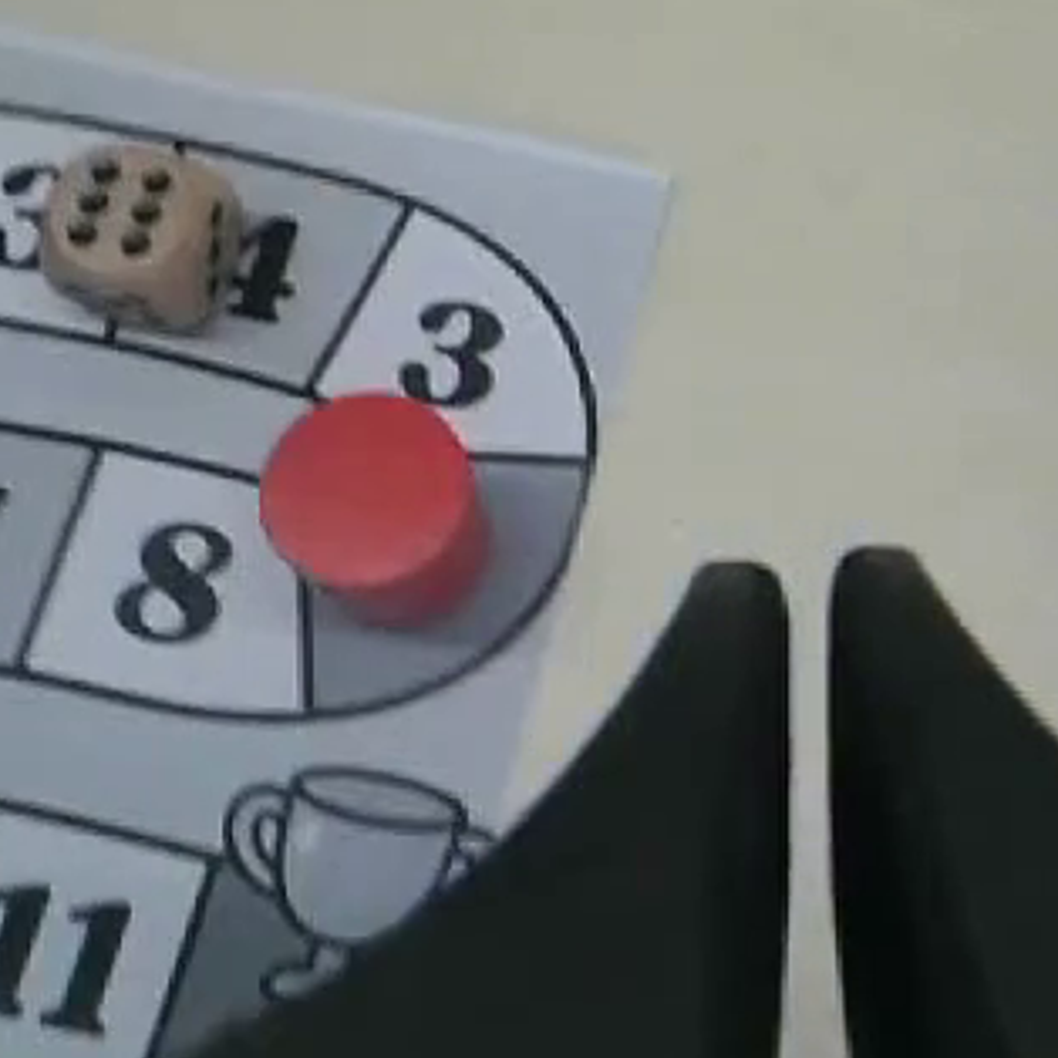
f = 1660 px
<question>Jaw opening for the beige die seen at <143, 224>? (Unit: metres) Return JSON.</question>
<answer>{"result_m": 0.036}</answer>
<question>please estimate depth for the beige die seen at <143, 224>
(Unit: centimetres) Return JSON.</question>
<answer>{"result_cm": 31.7}</answer>
